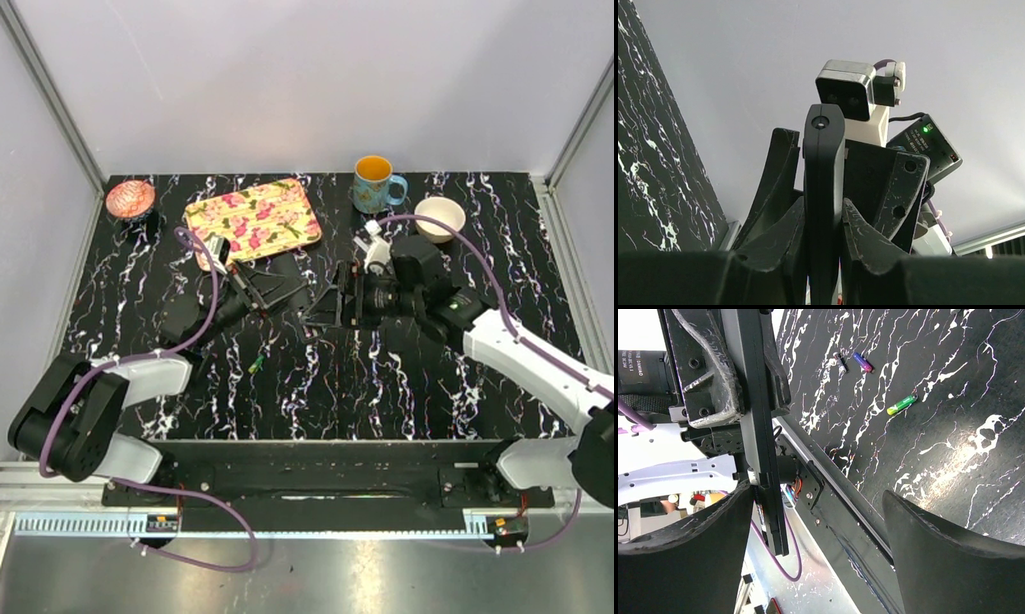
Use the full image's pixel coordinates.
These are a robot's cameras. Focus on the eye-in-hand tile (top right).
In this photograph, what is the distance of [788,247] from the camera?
8.3cm

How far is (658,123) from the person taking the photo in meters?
0.560

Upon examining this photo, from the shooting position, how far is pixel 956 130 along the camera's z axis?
81.3 cm

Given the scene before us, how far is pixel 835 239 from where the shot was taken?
0.106 meters

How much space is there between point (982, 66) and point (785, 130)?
0.729 m

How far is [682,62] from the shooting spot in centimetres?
72.2

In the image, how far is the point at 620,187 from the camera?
1.307 feet

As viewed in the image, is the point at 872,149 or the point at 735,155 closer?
the point at 872,149

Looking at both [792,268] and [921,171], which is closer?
[792,268]

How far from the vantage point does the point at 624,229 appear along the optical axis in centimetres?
37.9

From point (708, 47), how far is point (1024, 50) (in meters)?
0.806

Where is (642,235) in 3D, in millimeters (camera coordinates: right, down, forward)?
(-249, 116, 410)

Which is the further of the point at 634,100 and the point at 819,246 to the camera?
the point at 634,100

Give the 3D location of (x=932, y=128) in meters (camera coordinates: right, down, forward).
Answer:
(0.105, -0.023, 0.279)

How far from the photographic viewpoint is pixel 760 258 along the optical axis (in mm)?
72

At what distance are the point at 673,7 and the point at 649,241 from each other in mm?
545

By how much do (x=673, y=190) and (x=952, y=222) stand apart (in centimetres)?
76.0

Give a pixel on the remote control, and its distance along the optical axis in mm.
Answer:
[824,178], 94 mm
